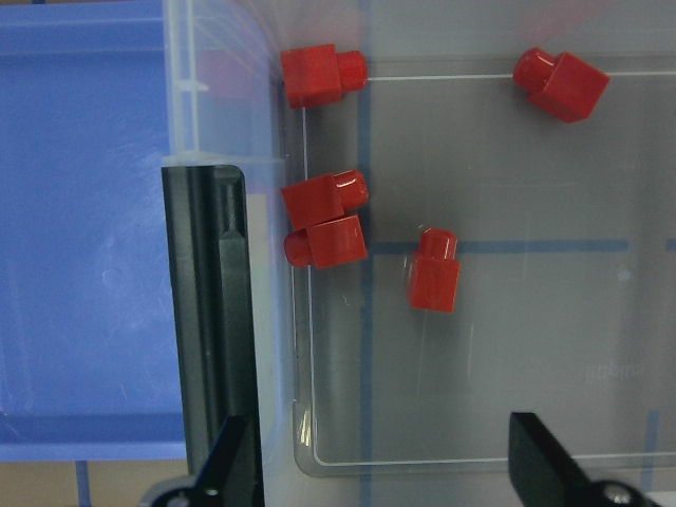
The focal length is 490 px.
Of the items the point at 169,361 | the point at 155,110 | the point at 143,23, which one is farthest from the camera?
the point at 169,361

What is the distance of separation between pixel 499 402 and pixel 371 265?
0.506 ft

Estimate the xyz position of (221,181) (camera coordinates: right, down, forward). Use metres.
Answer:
(-0.050, -0.031, 0.204)

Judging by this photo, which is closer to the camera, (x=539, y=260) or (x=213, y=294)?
(x=213, y=294)

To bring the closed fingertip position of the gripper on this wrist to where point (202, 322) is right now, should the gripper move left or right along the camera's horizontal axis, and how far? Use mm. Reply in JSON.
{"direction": "left", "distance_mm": 71}

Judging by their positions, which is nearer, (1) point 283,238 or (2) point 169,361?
(1) point 283,238

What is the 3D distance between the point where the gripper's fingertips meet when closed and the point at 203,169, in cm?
12.2

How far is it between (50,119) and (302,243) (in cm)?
21.2

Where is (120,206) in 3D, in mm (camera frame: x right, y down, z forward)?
(-167, -37, 372)

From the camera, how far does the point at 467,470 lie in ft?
1.33

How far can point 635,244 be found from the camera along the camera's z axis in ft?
1.24

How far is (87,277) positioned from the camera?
38.1 centimetres

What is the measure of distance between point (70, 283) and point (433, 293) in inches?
10.98

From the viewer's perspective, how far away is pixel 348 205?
340mm

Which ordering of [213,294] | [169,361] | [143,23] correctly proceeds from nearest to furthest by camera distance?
[213,294] → [143,23] → [169,361]

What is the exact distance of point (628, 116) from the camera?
0.36 m

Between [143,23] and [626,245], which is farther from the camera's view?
[626,245]

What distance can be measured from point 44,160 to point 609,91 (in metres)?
0.42

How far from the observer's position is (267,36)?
0.33m

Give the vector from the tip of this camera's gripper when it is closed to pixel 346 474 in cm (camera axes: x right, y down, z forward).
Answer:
(-0.7, 12.4, 24.6)

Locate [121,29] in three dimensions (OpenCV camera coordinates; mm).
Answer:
(-149, -154, 332)

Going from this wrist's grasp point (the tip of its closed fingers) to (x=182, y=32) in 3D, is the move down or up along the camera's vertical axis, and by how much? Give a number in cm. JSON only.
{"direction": "up", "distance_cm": 14.7}

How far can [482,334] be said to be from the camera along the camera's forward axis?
38.9cm

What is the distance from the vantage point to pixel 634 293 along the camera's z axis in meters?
0.38

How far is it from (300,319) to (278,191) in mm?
103

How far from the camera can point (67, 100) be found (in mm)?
361

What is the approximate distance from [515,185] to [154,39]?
28.2 centimetres
